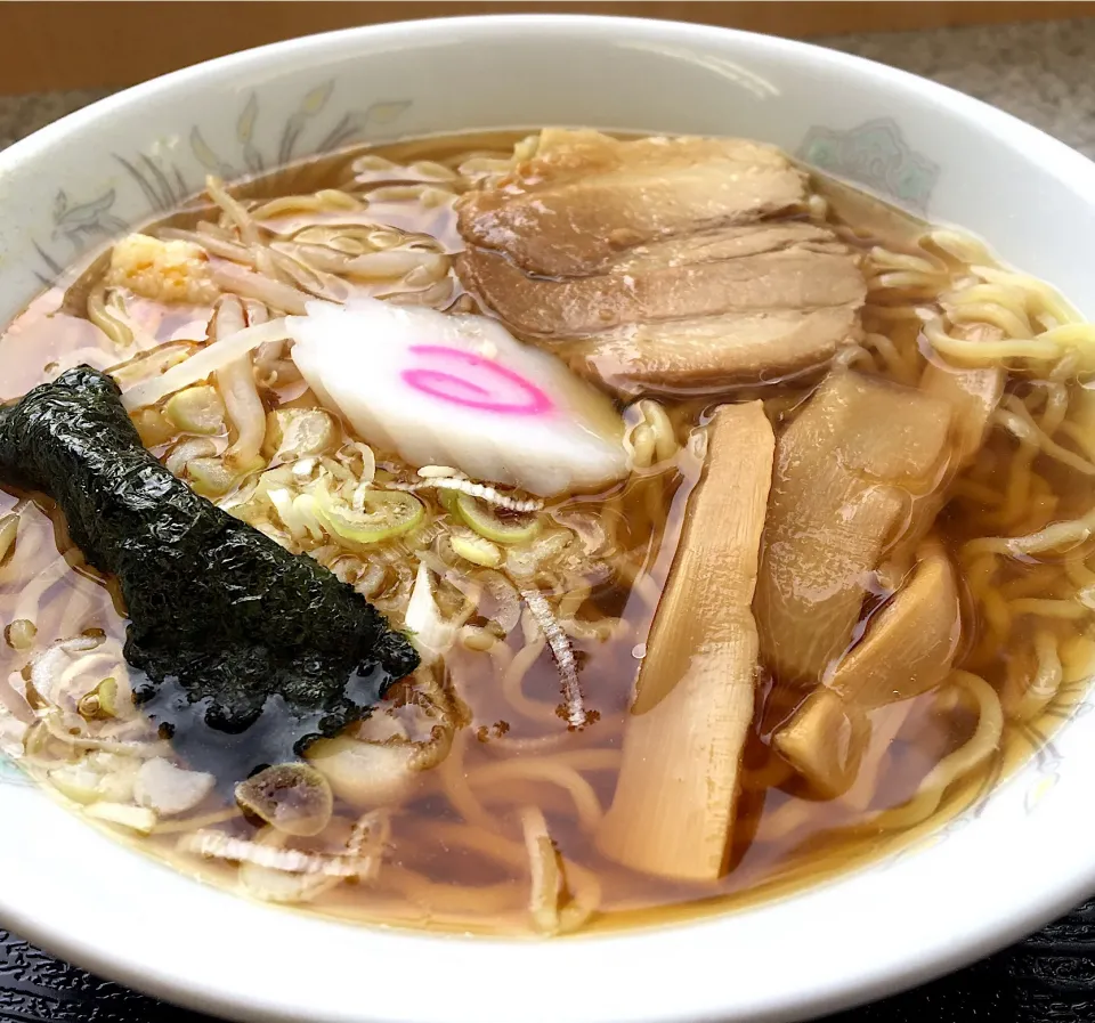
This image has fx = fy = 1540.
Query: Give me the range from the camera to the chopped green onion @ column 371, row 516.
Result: 24.7 centimetres
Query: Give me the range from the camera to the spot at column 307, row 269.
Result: 29.1 centimetres
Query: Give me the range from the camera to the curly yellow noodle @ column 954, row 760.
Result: 23.0 centimetres
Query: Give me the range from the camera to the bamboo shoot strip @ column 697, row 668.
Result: 23.2 centimetres
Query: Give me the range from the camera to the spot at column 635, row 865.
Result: 22.0 centimetres
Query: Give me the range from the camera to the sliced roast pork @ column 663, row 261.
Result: 28.9 centimetres
